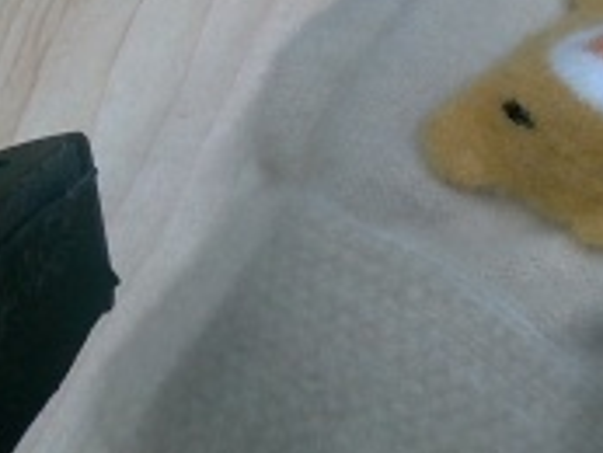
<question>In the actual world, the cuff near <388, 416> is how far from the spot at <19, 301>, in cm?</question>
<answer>5.4 centimeters.</answer>
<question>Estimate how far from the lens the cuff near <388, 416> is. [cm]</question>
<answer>10.8 centimeters.</answer>
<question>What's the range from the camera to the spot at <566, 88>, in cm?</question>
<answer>10.9 centimeters.</answer>
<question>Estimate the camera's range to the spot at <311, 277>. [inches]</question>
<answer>4.5 inches.</answer>
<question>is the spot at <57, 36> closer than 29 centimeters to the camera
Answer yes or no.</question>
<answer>Yes.</answer>
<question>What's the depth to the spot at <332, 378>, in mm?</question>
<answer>109 millimeters.</answer>
